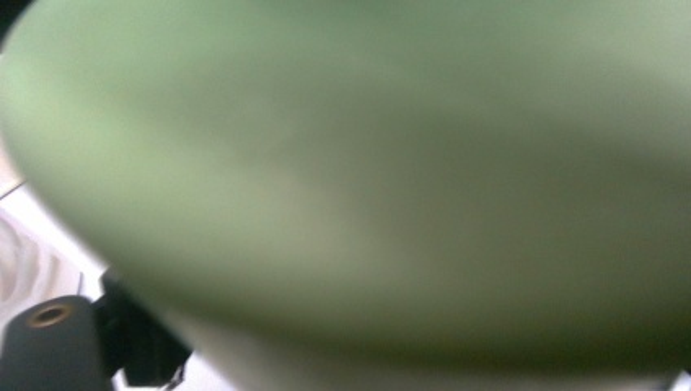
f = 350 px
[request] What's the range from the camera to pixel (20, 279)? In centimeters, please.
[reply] 16.9 centimeters
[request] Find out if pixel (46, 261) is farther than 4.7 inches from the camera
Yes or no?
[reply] yes
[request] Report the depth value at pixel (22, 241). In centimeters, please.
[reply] 17.3 centimeters
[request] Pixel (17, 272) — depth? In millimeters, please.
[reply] 168 millimeters
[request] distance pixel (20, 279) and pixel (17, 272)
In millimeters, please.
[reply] 4 millimeters
